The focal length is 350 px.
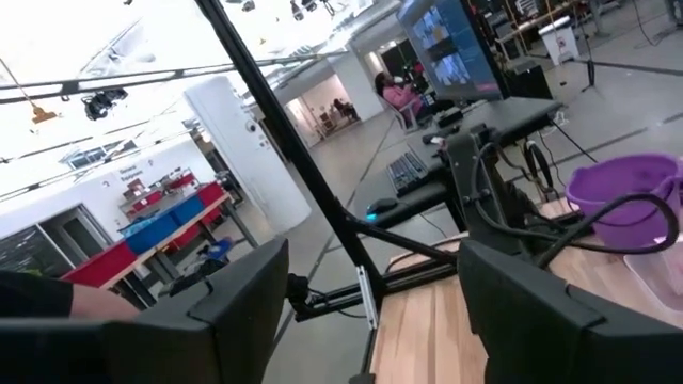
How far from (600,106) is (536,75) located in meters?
0.68

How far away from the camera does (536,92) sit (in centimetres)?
362.8

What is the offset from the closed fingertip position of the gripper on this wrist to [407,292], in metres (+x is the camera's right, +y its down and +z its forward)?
(0.153, 0.230, 0.758)

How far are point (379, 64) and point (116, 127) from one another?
4056mm

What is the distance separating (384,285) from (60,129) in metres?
4.96

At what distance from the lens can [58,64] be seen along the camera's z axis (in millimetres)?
3349

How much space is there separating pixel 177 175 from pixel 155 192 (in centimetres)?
40.4

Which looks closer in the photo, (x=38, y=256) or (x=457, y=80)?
(x=457, y=80)

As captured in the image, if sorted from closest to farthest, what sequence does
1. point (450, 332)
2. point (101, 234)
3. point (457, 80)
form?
1. point (450, 332)
2. point (457, 80)
3. point (101, 234)

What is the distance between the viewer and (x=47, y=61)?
3241mm

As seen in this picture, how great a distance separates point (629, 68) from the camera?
12.715 ft

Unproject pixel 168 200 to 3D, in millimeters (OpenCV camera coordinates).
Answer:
(-2491, 90, 4952)

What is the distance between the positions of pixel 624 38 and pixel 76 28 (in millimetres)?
6804

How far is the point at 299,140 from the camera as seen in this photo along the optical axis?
0.80 meters

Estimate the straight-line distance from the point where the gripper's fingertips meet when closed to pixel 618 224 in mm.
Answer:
649

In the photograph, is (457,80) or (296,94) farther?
(296,94)

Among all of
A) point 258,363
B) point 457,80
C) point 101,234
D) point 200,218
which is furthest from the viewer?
point 101,234

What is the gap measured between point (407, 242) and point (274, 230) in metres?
4.29

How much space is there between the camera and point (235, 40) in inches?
28.90

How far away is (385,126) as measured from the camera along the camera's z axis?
18.391 ft

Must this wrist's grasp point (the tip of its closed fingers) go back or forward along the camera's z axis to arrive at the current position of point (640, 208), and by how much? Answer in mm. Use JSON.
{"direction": "forward", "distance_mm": 432}

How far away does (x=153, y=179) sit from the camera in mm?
5047

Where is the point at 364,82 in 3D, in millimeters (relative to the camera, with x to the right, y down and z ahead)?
(384, -1872, 5834)

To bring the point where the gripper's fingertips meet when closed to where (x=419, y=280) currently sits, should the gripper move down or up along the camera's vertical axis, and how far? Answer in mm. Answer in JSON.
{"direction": "down", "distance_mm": 198}

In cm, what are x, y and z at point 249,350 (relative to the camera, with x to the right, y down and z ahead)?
(-2.0, 3.4, 7.5)

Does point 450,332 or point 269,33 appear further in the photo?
point 269,33

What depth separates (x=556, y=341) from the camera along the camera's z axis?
0.06 m
